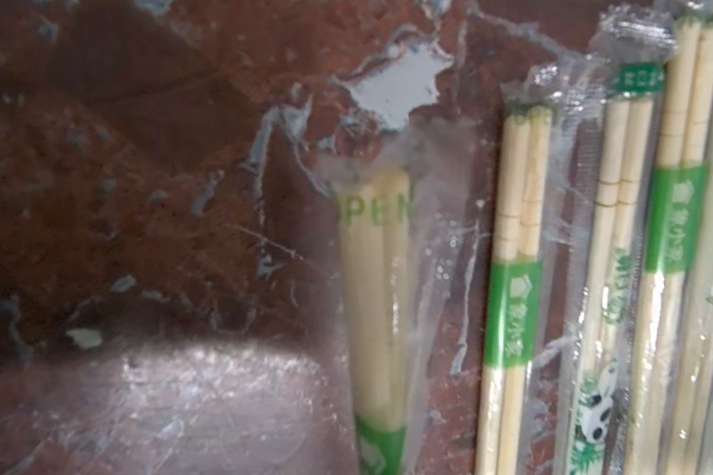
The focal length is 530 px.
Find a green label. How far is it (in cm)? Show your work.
Position in the image: (512, 276)
Endpoints: (508, 366), (516, 262)
Apparent span = sqrt((516 - 508)^2 + (366 - 262)^2) = 104 px
Physical span: about 2.6 cm
Depth = focal length * physical span / apparent span = 530 * 2.6 / 104 = 13.2 cm
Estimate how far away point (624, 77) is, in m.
0.116
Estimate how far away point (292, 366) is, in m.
0.119
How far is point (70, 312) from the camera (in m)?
0.101
